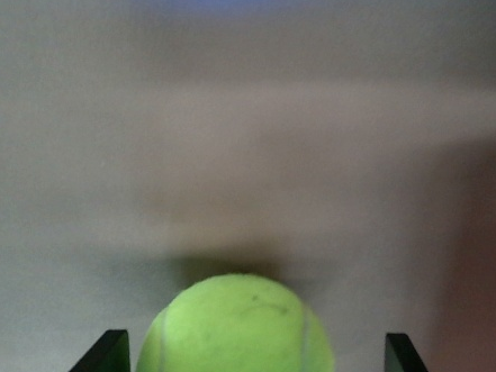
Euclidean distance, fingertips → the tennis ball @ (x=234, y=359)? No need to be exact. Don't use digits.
four centimetres
